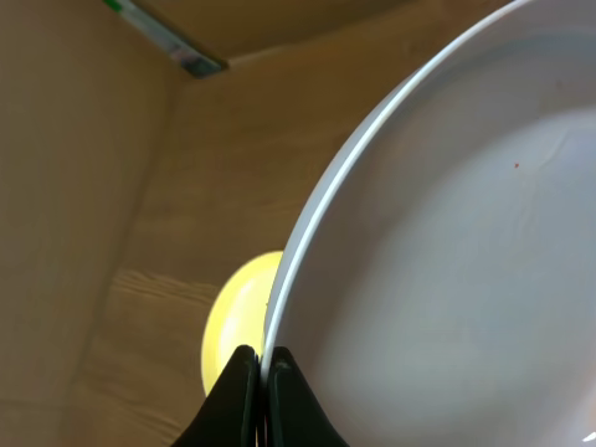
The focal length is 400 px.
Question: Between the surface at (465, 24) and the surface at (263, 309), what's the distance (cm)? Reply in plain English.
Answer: Going straight from the surface at (465, 24) to the surface at (263, 309) covers 36.4 centimetres.

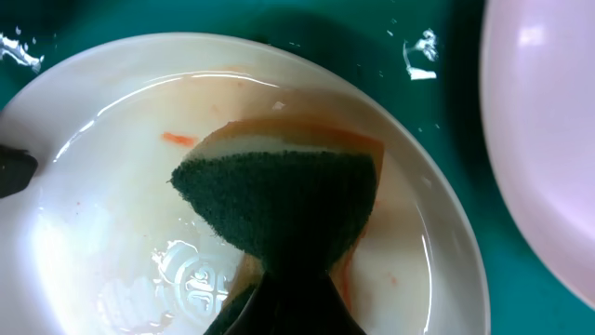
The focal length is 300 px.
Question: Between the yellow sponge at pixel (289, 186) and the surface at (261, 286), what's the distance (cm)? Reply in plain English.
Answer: Going straight from the yellow sponge at pixel (289, 186) to the surface at (261, 286) covers 2.7 centimetres.

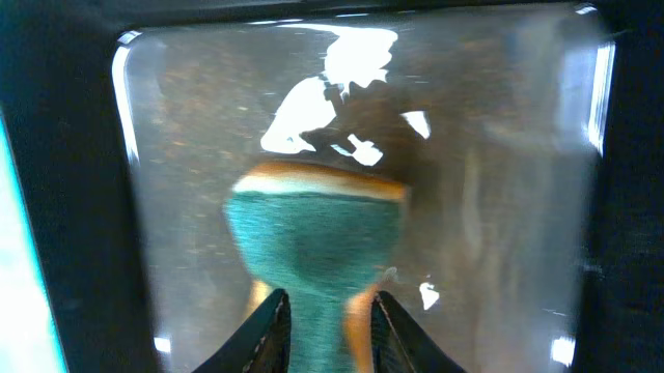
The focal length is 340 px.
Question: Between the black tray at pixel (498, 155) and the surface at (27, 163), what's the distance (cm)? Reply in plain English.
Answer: Going straight from the black tray at pixel (498, 155) to the surface at (27, 163) covers 15.4 centimetres.

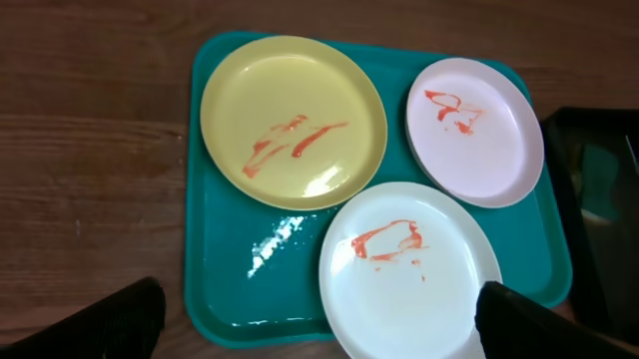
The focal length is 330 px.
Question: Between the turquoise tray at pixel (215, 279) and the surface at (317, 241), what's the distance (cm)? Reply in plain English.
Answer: Going straight from the turquoise tray at pixel (215, 279) to the surface at (317, 241) covers 9.7 centimetres.

